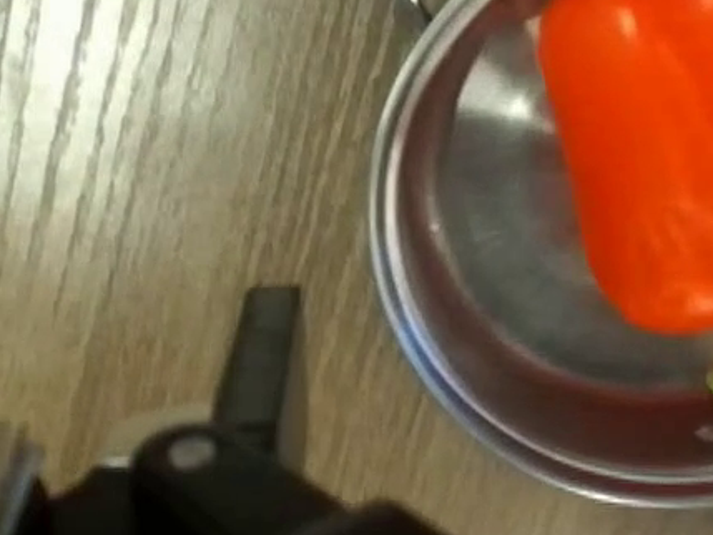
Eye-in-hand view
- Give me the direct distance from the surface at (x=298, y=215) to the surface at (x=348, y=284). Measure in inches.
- about 0.6 in
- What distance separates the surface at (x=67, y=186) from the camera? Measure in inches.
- about 9.0 in
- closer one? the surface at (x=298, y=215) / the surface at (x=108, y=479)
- the surface at (x=108, y=479)
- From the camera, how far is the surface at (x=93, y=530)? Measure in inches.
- about 4.5 in
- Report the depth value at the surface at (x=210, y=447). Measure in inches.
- about 4.6 in
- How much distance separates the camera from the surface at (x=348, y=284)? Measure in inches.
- about 9.1 in
